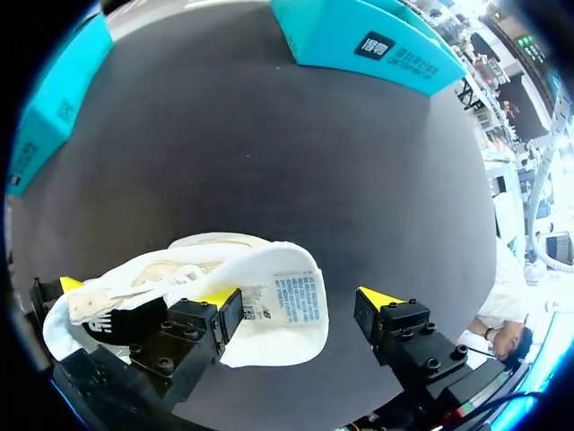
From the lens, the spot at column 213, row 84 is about 18 cm away.
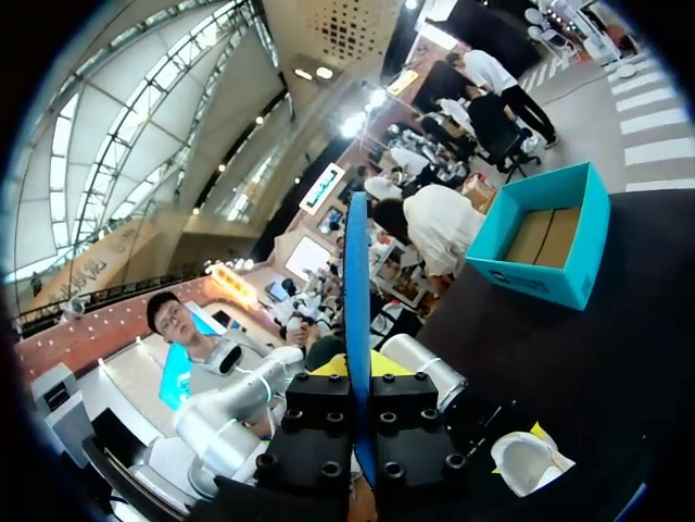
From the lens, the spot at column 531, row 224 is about 59 cm away.
